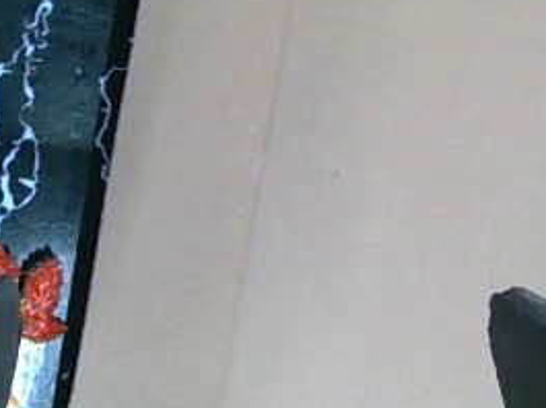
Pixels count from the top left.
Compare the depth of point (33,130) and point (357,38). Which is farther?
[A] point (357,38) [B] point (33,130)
A
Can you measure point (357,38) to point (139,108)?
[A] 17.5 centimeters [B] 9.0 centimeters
B
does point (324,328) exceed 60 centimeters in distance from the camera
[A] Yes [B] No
B
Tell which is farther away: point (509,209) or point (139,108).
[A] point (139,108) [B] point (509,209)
B
